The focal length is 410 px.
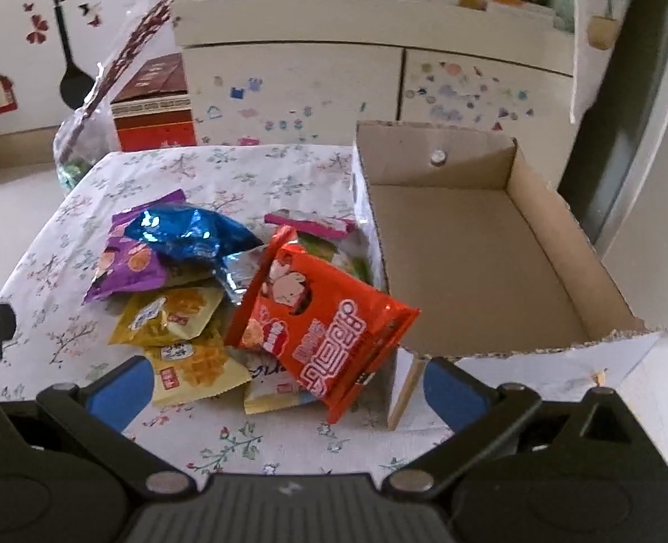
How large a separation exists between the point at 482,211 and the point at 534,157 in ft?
0.593

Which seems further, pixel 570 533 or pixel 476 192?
pixel 476 192

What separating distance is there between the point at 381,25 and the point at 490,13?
135 millimetres

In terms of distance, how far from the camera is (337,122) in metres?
0.503

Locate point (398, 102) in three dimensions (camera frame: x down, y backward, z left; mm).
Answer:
(-209, -485, -84)

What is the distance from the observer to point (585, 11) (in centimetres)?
34.3

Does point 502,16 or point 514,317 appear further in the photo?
point 502,16

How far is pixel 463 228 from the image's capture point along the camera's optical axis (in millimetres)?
410

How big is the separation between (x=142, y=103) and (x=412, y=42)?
49.1 centimetres

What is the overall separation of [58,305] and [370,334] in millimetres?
294

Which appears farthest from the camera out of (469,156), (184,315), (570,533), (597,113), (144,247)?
(597,113)

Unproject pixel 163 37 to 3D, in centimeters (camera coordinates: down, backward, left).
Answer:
(-53.7, -78.0, 37.7)

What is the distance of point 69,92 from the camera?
0.904 metres

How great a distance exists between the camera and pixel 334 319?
0.245 metres

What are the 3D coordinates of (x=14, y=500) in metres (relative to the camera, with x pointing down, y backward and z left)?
(0.034, -0.040, 0.045)

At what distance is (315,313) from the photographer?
0.820ft

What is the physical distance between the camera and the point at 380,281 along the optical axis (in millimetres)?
288

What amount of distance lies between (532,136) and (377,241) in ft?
1.172

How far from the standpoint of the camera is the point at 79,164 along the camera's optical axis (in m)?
0.847

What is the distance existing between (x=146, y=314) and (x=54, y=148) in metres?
0.798

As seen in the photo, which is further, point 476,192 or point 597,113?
point 597,113

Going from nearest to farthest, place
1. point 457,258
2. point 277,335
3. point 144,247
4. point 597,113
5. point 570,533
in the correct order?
point 570,533, point 277,335, point 144,247, point 457,258, point 597,113

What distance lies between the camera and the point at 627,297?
23.16 inches
